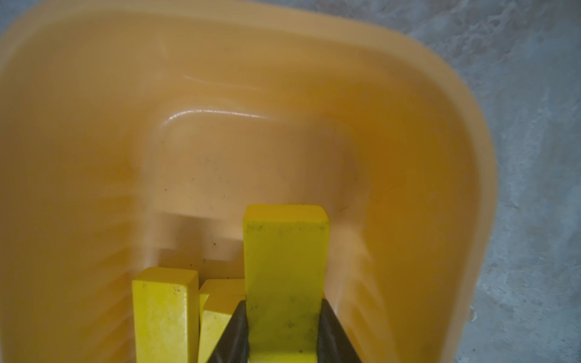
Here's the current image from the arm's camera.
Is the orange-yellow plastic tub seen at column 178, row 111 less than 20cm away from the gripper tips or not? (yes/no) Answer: yes
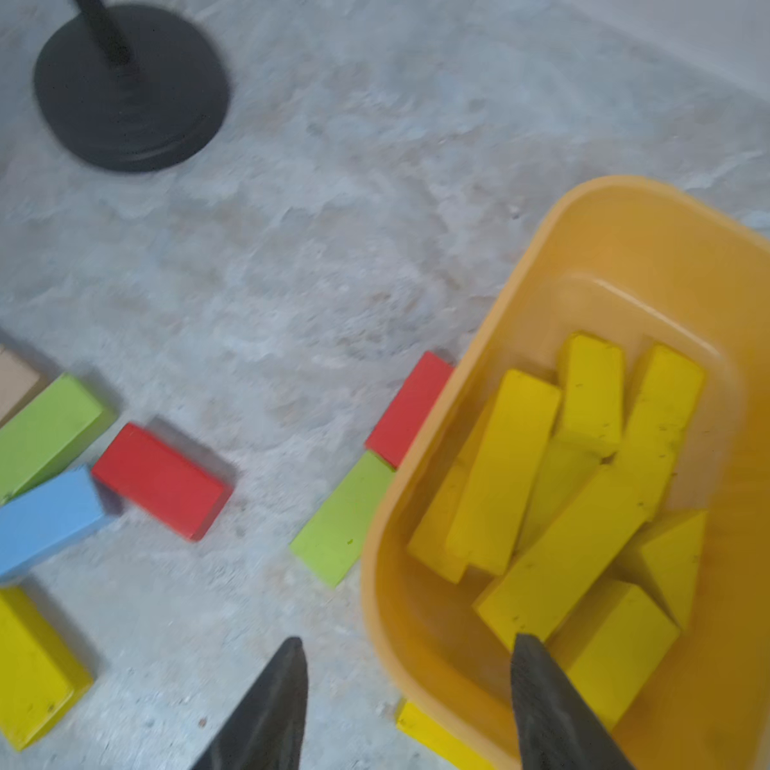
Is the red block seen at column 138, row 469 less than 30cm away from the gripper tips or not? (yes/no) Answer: yes
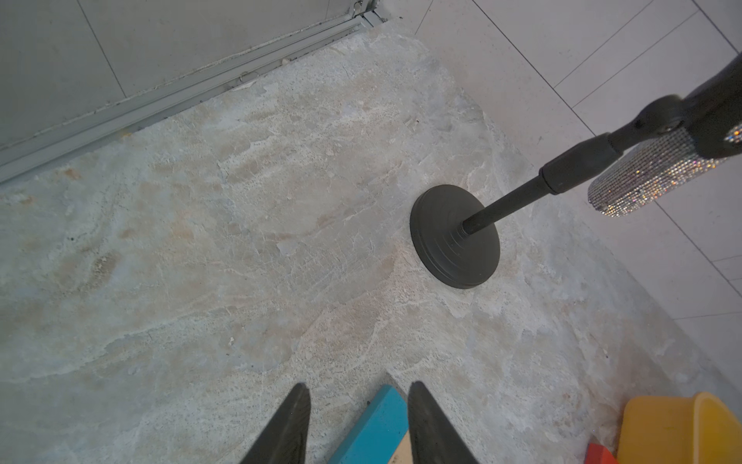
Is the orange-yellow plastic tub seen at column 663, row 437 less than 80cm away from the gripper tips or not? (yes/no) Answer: yes
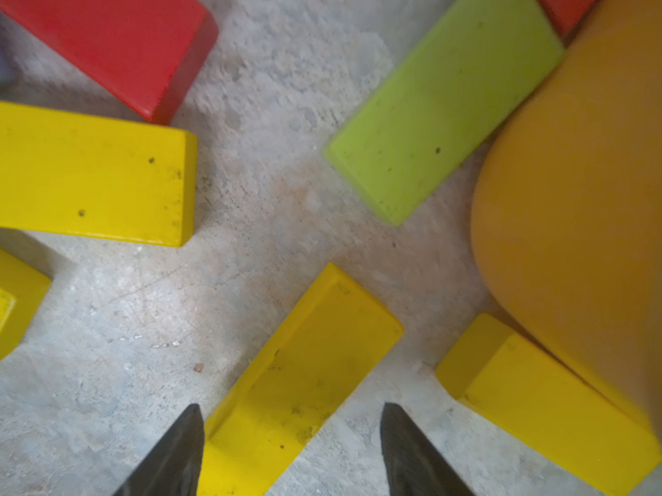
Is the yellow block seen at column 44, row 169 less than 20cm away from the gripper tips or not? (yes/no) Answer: yes
